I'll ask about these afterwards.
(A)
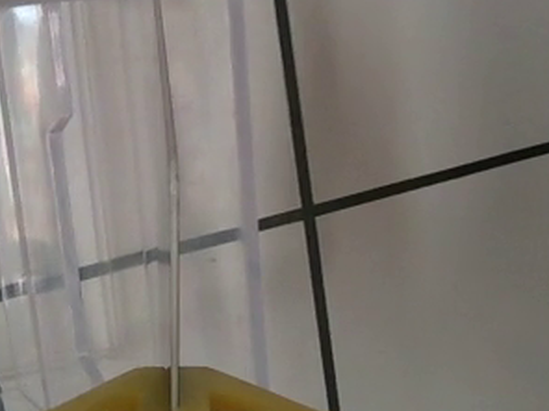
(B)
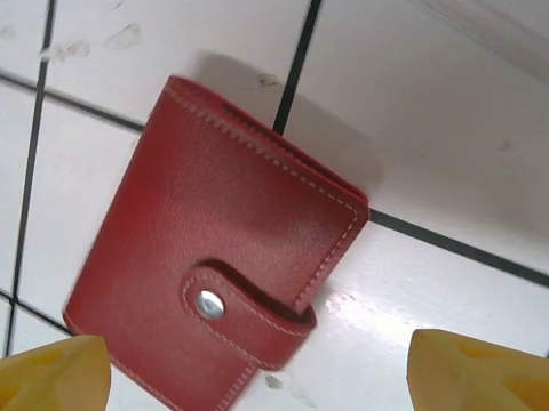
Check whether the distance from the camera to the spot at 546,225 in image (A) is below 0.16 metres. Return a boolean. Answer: false
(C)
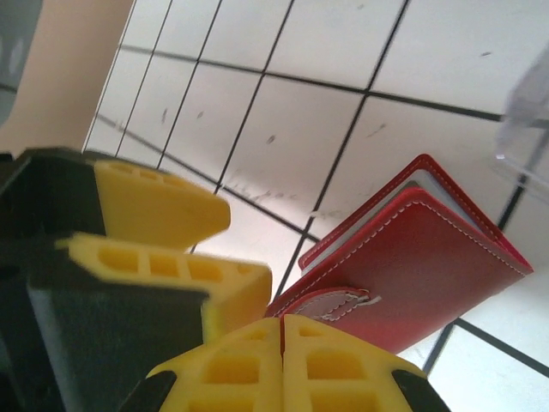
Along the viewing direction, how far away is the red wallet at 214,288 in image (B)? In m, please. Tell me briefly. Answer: 0.140 metres.
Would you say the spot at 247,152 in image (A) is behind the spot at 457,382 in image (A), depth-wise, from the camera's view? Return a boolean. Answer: false
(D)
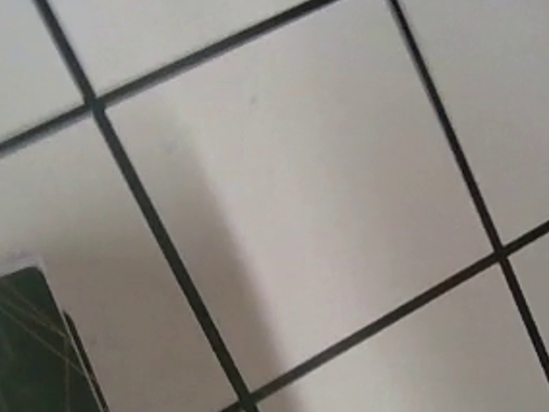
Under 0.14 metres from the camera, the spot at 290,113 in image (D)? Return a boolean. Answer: false
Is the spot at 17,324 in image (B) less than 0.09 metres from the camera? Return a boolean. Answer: false
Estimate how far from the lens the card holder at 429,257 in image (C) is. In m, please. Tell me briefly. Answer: Close to 0.117 metres.
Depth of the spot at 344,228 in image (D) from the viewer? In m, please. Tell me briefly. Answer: 0.244 metres from the camera.
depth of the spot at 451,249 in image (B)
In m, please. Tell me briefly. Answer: Looks like 0.139 metres.
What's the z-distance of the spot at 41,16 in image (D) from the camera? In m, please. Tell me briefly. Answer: Around 0.221 metres.
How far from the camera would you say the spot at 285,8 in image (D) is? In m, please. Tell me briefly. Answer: Its depth is about 0.242 metres.
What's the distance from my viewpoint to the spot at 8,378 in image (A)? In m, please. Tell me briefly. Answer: 0.200 metres or so.
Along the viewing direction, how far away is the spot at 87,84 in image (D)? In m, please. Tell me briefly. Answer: 0.224 metres or so.
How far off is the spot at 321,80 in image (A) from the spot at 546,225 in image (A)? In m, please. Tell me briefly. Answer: roughly 0.098 metres
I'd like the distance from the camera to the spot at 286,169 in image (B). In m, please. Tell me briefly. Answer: Estimated at 0.129 metres.
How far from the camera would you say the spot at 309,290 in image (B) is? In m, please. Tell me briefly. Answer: The spot at 309,290 in image (B) sits about 0.138 metres away.
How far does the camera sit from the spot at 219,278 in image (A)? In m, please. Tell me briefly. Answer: The depth is 0.218 metres.
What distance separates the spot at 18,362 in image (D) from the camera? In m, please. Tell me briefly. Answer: That's 0.160 metres.
